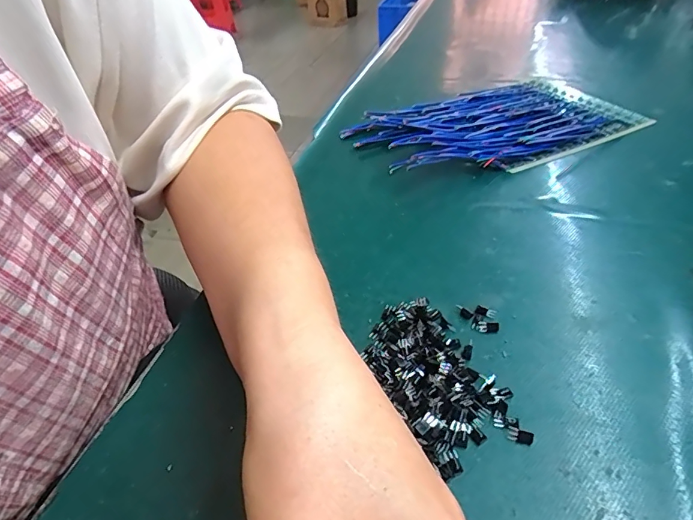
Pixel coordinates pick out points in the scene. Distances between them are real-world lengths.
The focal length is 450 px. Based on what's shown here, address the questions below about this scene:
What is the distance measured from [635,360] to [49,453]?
30.9 cm

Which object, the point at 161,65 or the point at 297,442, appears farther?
the point at 161,65

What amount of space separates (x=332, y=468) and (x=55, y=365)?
0.147 m

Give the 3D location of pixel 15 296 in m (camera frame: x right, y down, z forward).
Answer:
(-0.135, 0.015, 0.181)

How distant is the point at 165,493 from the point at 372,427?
12.4 centimetres

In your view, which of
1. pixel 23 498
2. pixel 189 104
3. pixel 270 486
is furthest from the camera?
pixel 189 104

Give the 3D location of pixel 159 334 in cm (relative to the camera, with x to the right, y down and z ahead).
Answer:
(-15.1, 6.1, 36.0)

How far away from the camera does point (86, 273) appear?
215mm

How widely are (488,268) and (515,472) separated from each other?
14.6 centimetres

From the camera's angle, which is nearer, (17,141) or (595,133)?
(17,141)

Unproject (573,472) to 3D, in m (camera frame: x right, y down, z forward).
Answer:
(0.104, 0.098, 0.204)

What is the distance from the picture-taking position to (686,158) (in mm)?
411

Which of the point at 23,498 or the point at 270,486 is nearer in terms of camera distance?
the point at 270,486

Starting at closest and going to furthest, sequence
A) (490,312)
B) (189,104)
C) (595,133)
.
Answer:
(189,104)
(490,312)
(595,133)

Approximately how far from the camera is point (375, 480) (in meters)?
0.131

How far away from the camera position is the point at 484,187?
1.313 ft

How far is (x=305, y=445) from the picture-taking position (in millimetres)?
130

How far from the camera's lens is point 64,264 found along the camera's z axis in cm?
20.5

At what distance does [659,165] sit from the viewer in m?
0.408

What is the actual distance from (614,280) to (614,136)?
236 millimetres

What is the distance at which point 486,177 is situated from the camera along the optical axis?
41.5 centimetres

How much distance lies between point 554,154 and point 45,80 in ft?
1.376

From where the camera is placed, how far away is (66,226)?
0.663 feet
